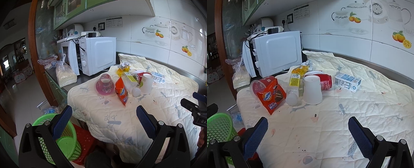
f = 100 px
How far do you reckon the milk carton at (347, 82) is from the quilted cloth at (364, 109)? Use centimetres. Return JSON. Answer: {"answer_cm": 13.2}
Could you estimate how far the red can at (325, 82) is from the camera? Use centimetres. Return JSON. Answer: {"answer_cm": 37.8}
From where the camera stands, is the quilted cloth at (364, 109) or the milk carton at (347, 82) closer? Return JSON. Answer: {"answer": "quilted cloth"}
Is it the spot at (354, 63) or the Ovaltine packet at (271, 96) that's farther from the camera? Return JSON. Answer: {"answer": "spot at (354, 63)"}
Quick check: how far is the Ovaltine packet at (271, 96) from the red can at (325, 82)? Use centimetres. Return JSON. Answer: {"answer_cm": 20.4}
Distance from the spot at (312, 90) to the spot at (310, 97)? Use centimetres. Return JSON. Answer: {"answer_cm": 2.4}
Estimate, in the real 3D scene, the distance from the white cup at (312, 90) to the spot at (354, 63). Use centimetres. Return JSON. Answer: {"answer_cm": 26.6}
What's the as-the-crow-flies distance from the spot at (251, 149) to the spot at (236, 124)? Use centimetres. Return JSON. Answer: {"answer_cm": 145.0}
